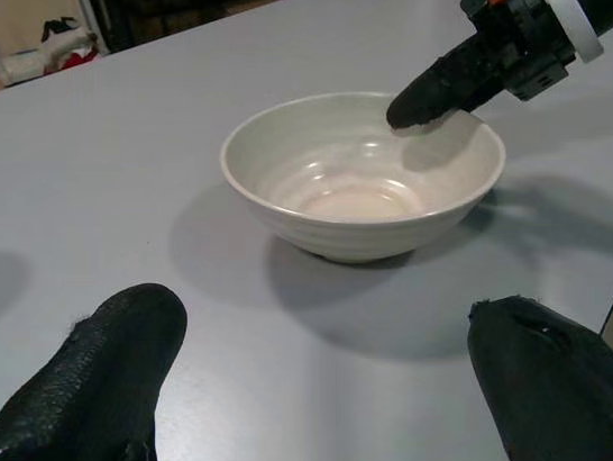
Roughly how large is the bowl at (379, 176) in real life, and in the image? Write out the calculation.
Actual span: about 14.5 cm
Edge pixels: (229, 182), (499, 172)
Apparent span = sqrt((499 - 229)^2 + (182 - 172)^2) = 270 px
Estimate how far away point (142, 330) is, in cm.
7.9
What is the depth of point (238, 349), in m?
0.238
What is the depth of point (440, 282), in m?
0.255
